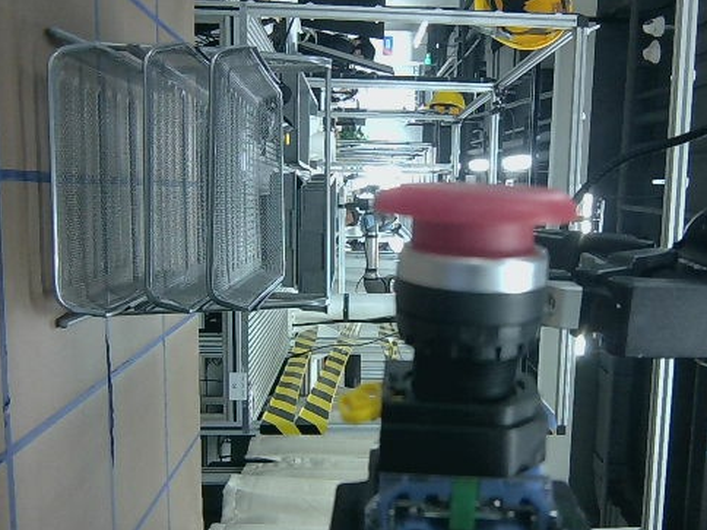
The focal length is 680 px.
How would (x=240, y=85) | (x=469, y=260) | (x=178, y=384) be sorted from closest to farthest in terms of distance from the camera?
(x=469, y=260) → (x=240, y=85) → (x=178, y=384)

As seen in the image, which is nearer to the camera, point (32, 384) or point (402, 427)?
point (402, 427)

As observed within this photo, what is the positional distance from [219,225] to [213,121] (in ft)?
0.369

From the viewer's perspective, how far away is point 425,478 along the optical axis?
0.131m

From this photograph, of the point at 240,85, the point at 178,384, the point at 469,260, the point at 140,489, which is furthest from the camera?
the point at 178,384

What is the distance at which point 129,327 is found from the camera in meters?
0.920

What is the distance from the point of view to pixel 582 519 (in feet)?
0.424

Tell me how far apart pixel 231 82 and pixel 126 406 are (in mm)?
452

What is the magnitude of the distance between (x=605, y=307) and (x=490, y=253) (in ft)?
0.458

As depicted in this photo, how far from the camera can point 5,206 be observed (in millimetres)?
598

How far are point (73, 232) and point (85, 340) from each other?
133 millimetres

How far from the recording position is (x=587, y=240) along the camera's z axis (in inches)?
12.97

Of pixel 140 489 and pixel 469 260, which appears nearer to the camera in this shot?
pixel 469 260

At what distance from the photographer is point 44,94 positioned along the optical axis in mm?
666

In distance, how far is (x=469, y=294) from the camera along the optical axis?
124 mm

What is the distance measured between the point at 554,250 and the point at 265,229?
73.5 centimetres

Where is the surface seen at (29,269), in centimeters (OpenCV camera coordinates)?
(-29.8, 0.4, 64.4)

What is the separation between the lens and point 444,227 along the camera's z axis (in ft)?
0.413

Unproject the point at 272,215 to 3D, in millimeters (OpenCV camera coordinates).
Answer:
(-123, -76, 1042)

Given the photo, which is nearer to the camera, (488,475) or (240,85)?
(488,475)

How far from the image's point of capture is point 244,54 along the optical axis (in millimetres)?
746

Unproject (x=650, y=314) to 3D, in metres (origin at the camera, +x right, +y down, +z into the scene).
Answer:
(0.107, 0.018, 0.237)

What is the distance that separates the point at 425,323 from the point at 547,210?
31mm
